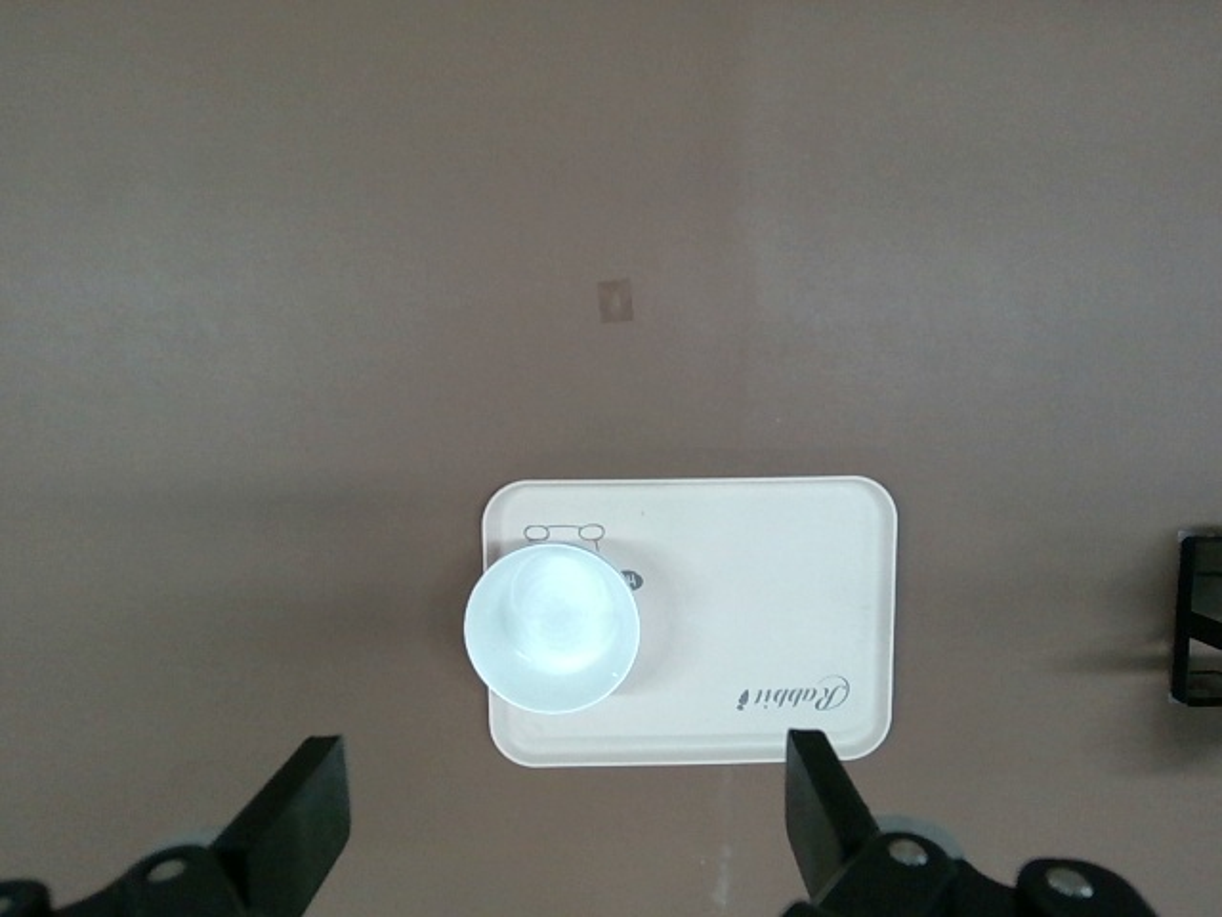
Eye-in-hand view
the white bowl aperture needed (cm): 11.9
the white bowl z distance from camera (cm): 54.4
